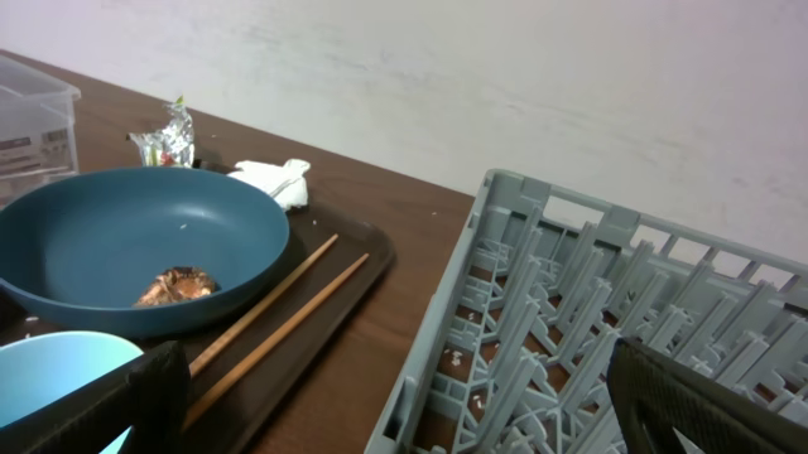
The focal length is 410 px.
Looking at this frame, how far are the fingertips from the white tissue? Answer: Something like 40.4 cm.
